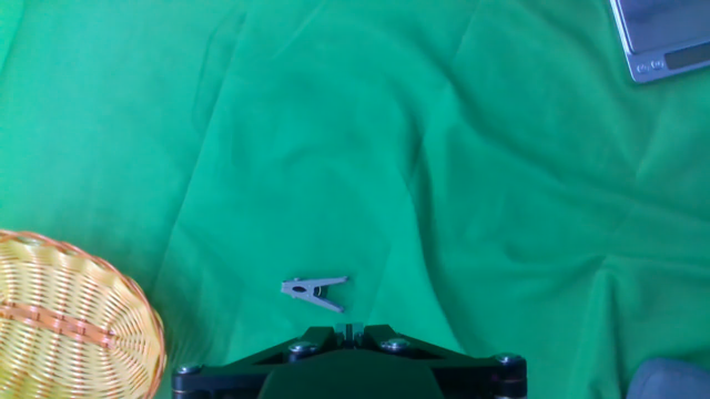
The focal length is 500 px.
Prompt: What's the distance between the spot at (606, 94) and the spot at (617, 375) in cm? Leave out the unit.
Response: 24.1

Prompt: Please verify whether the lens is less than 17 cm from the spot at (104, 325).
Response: No.

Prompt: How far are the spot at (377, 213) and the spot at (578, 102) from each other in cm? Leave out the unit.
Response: 19.8

